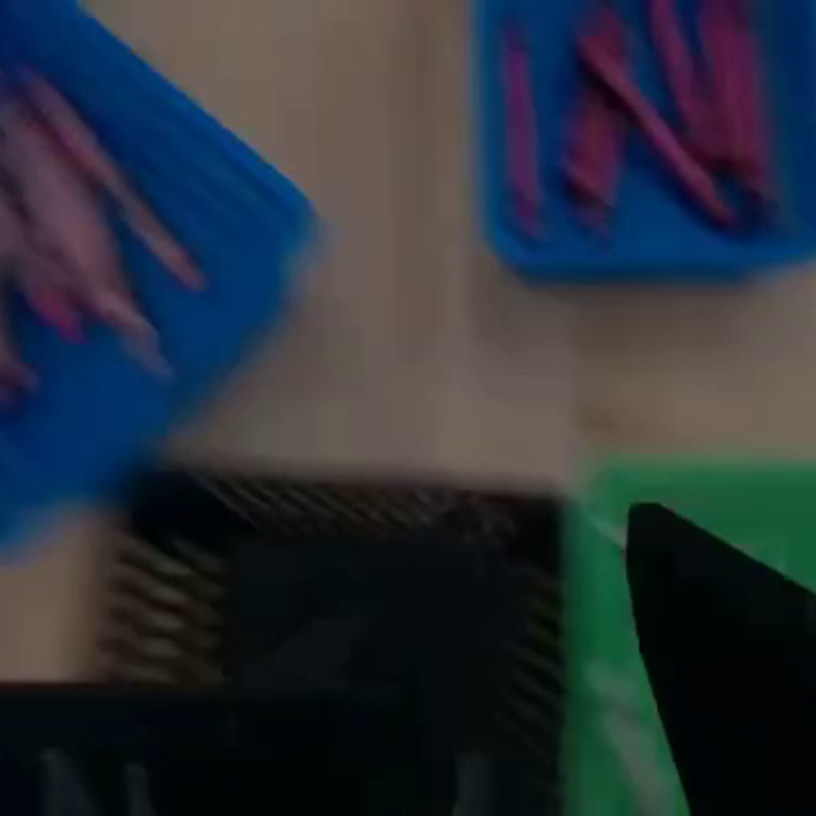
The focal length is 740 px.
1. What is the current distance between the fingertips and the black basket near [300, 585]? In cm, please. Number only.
13.2
